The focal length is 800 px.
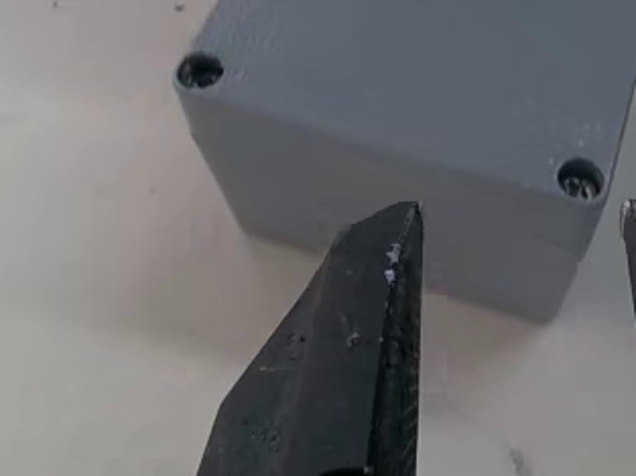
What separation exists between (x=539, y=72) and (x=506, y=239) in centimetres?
2.9

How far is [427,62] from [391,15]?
0.039 ft

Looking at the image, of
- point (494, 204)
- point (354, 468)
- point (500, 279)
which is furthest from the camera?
point (500, 279)

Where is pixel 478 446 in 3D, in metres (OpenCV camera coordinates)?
(0.031, 0.040, 0.153)

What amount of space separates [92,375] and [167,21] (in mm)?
90

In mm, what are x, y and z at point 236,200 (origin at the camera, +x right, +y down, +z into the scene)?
(-15, -7, 162)

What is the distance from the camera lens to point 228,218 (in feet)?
0.593

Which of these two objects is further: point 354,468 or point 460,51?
point 460,51

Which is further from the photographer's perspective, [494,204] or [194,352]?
[194,352]

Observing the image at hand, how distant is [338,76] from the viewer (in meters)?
0.128

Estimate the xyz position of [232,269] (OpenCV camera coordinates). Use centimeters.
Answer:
(-1.7, 0.6, 17.6)

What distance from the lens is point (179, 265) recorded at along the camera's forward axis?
0.178 meters

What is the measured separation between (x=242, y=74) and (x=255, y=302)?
57 mm

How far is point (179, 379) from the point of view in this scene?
0.551 ft

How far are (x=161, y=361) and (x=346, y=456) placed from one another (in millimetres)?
115

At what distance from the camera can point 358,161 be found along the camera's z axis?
0.129 meters

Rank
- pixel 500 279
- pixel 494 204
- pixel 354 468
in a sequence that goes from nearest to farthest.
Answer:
pixel 354 468 < pixel 494 204 < pixel 500 279

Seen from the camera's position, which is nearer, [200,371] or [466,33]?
[466,33]

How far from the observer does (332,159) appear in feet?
0.431

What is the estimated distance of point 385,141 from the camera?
122mm

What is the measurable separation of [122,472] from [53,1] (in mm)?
121

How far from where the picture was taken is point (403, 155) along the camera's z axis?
0.122m

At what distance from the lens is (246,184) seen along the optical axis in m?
0.153
